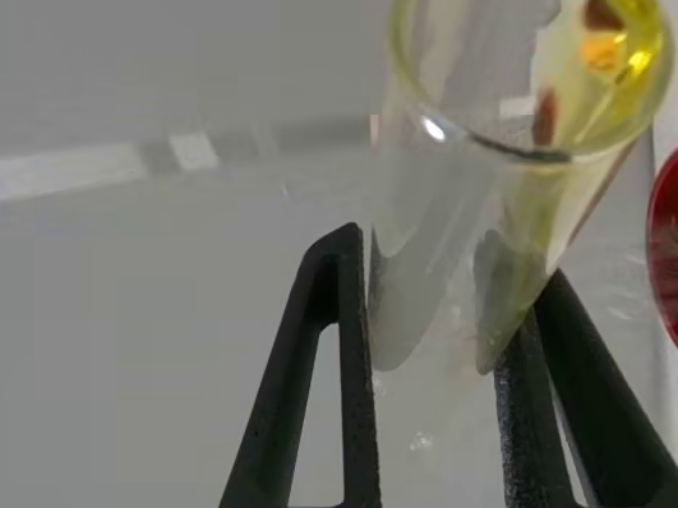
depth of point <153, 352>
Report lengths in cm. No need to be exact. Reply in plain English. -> The camera is separated from point <153, 352> by 41 centimetres.
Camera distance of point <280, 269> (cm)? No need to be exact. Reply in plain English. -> The distance from the camera to point <280, 269> is 41 centimetres.
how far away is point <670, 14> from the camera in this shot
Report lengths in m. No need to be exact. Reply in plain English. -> Seen from the camera, point <670, 14> lies at a depth of 0.40 metres.
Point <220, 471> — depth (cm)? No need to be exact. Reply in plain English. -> The camera is separated from point <220, 471> by 43 centimetres.
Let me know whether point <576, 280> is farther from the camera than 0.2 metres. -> Yes
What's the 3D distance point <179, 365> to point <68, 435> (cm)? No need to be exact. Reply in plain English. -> distance from point <179, 365> to point <68, 435> is roughly 6 centimetres
